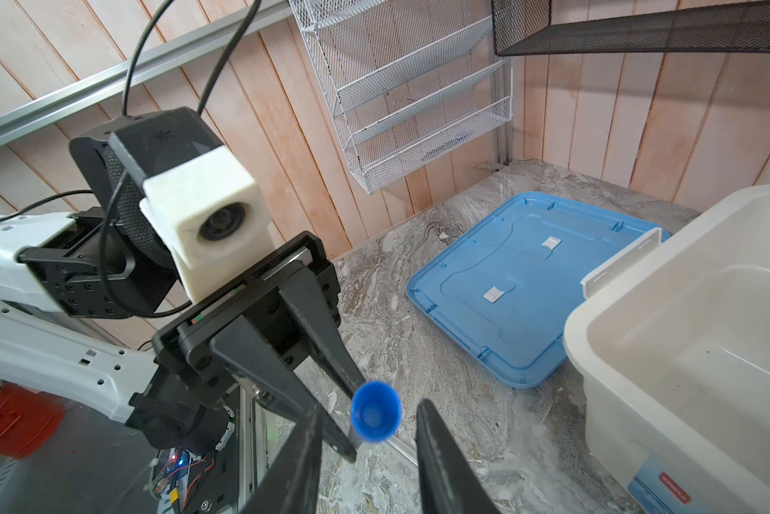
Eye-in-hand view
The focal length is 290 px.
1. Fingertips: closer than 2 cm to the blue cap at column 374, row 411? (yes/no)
yes
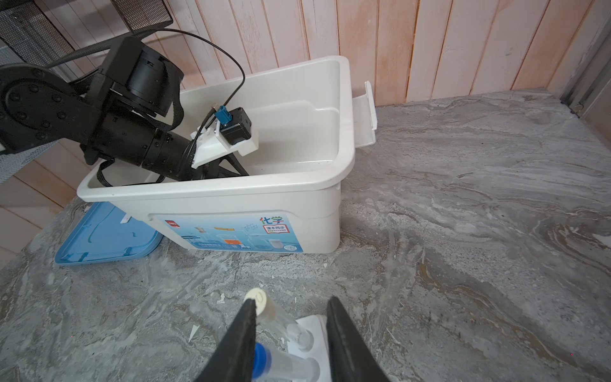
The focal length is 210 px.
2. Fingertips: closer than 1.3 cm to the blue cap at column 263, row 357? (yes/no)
no
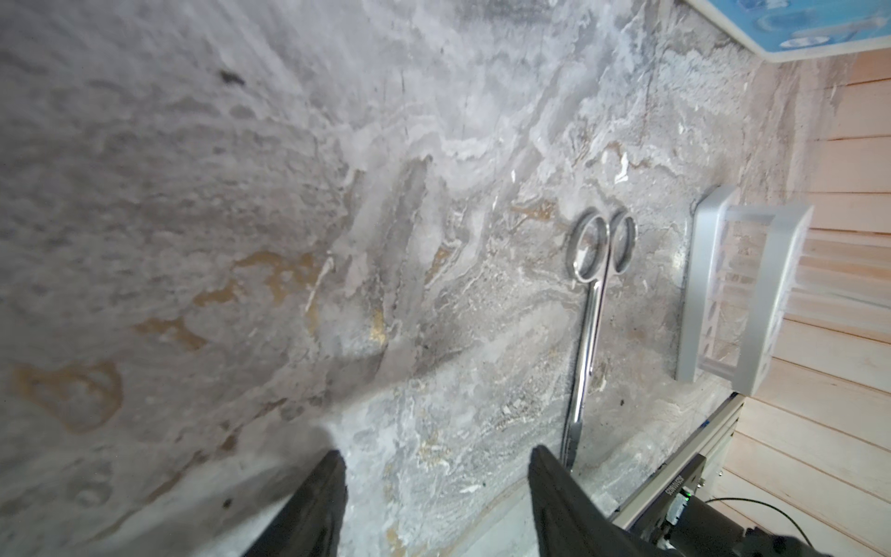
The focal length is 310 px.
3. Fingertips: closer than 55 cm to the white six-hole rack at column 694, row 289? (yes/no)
yes
